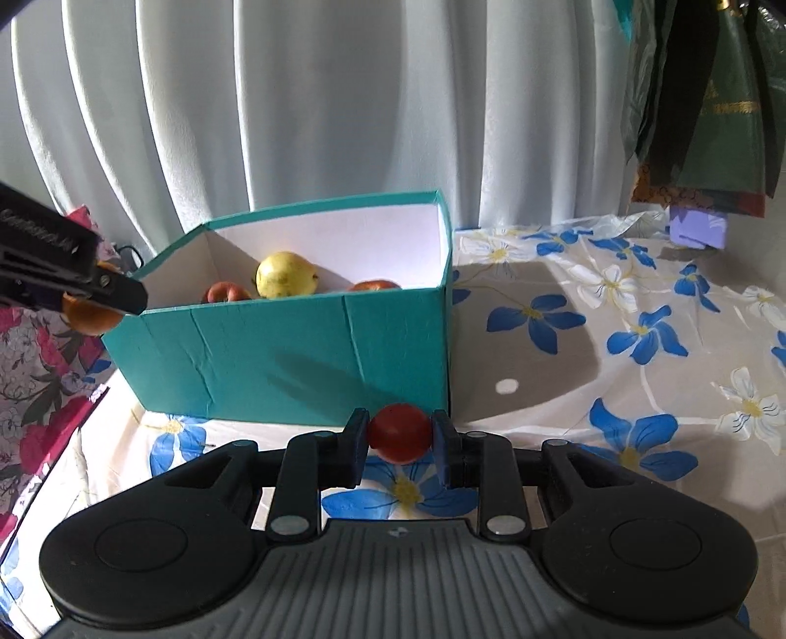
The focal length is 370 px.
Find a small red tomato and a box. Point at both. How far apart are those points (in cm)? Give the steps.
Small red tomato: at (399, 431), depth ≈ 12.8 cm
Box: at (304, 360), depth ≈ 22.0 cm
Gap across the image ≈ 6.1 cm
Depth gap = 22.0 − 12.8 = 9.2 cm
Total distance = √(gap across the image² + depth gap²) = √(6.1² + 9.2²) = 11.0 cm
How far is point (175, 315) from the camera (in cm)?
20.8
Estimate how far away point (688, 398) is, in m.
0.227
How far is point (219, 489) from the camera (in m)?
0.065
